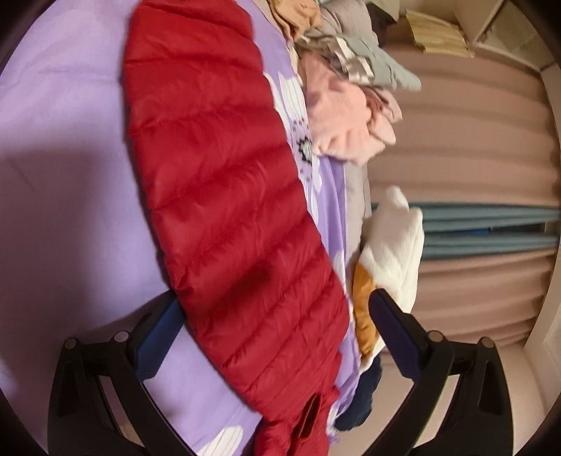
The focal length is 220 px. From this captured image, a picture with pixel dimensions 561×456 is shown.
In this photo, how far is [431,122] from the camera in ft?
2.892

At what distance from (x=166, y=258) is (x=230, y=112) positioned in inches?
3.77

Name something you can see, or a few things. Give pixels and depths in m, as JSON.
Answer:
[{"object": "sleeve", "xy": [224, 196], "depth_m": 0.115}]

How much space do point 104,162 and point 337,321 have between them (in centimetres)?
23.6

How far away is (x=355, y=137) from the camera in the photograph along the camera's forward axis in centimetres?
34.9

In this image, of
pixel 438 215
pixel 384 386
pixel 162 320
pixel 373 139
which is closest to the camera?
pixel 162 320

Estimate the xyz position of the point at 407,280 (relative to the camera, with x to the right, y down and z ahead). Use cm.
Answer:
(32.1, 13.0, 46.8)

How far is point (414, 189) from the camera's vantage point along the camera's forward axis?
1040 millimetres

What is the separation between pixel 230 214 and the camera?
0.120 metres

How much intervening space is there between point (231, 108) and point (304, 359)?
0.210 m

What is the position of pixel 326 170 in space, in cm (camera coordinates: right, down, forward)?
(9.5, -12.0, 42.7)

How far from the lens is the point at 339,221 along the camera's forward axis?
44.0cm

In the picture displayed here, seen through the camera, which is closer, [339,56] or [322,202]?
[339,56]

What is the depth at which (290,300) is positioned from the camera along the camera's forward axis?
0.162m

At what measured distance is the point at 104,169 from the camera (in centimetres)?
6.5

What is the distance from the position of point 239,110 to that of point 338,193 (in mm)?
351

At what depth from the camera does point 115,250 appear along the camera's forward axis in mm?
72

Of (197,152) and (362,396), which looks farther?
(362,396)
